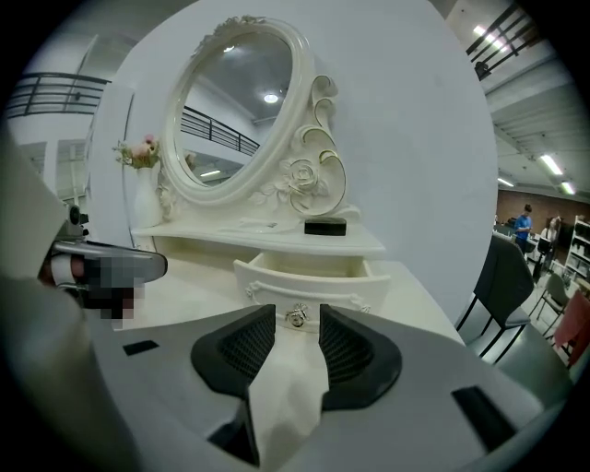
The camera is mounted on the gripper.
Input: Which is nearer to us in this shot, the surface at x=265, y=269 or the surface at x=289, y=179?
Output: the surface at x=265, y=269
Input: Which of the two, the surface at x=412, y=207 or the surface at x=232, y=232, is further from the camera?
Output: the surface at x=412, y=207
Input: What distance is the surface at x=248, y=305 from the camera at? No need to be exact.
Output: approx. 158 mm
